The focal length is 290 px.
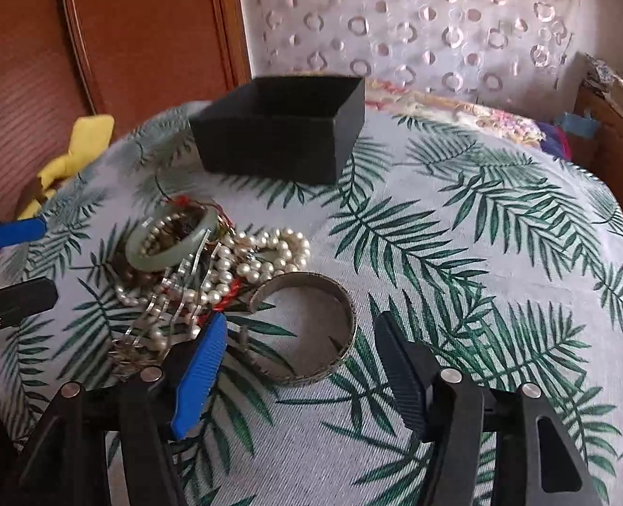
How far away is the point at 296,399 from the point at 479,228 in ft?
0.536

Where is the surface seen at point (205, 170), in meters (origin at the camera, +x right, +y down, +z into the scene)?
(-0.102, -0.079, 0.261)

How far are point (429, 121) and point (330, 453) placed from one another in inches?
13.45

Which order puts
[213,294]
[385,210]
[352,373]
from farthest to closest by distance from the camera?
[385,210], [213,294], [352,373]

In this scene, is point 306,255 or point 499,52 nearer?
point 306,255

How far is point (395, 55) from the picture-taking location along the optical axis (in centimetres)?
159.7

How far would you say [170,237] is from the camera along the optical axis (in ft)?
0.598

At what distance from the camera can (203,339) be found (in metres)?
0.090

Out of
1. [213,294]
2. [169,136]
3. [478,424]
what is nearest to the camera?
[478,424]

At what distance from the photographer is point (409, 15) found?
1339mm

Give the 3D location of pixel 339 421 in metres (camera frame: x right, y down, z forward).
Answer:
(0.013, 0.074, 0.114)

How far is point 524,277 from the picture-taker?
0.152 metres

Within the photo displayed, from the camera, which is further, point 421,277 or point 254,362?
point 421,277

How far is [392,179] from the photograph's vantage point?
22.6cm

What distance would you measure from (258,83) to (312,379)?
0.307 metres

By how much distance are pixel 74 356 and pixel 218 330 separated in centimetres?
13.0

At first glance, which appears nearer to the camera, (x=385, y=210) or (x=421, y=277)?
(x=421, y=277)

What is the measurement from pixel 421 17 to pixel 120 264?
2.069m

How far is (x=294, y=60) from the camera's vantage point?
1.877 metres

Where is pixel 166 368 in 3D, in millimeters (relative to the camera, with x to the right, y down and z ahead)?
(-42, 34, 73)

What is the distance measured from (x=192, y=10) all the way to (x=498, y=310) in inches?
53.60

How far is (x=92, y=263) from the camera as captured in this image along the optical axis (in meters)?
0.189

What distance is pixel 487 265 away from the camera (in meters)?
0.161
